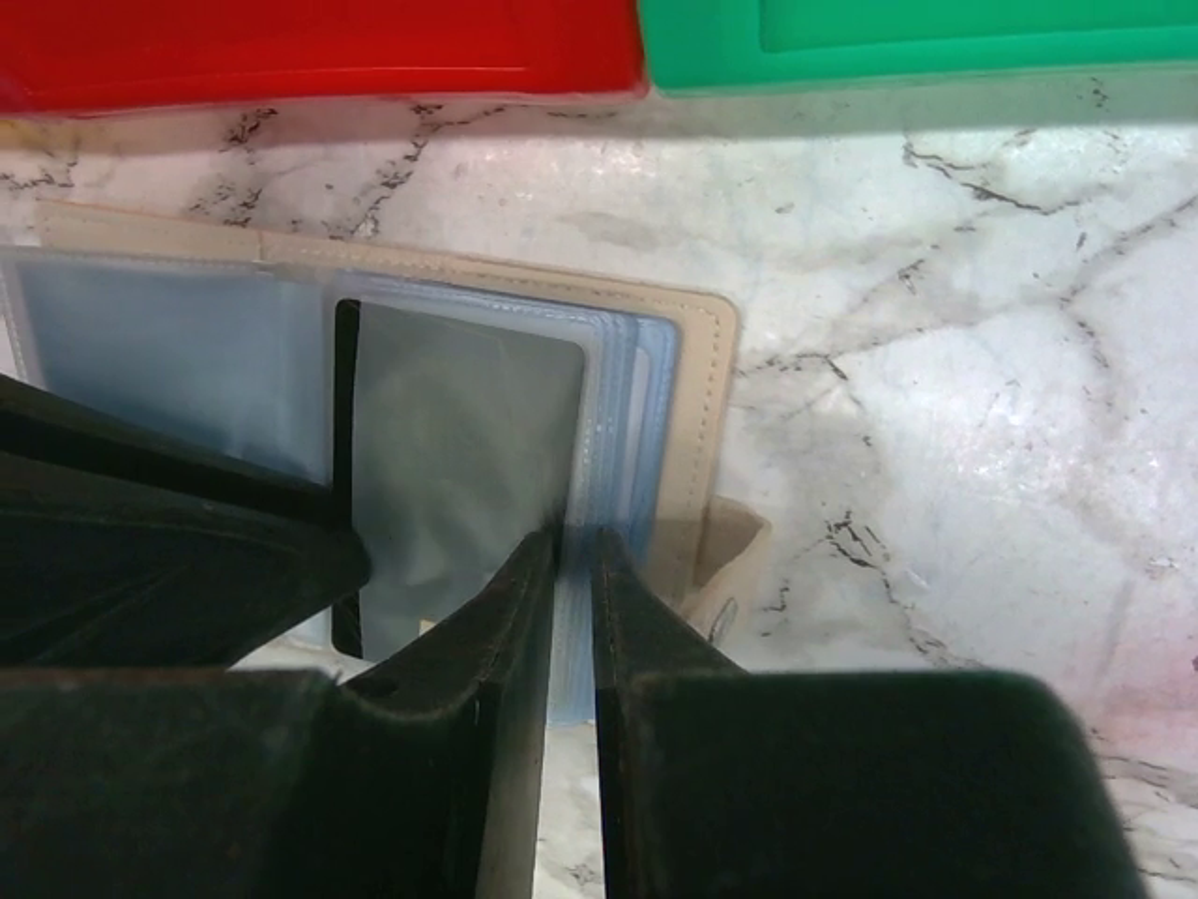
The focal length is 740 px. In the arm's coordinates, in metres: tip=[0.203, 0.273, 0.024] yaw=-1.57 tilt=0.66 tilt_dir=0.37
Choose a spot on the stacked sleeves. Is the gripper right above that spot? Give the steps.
Stacked sleeves: pixel (633, 442)
Going straight down, the gripper lands at: (592, 527)
Gap right in the picture ≈ 0.011 m
Gap up in the picture ≈ 0.022 m
Picture right, in the arm's axes = (cos(yaw), sin(yaw)) = (cos(-1.57), sin(-1.57)) = (0.001, -1.000)
Picture up, in the arm's axes = (-sin(yaw), cos(yaw)) = (1.000, 0.001)
Move = gap right × picture right + gap up × picture up = 0.011 × (0.001, -1.000) + 0.022 × (1.000, 0.001) = (0.022, -0.011) m
Target = tip + move = (0.203, 0.273) + (0.022, -0.011) = (0.225, 0.262) m
Length of the move = √(0.022² + (-0.011)²) = 0.025 m
Lined up (within 0.02 m)? 0.025 ≥ 0.02, so no
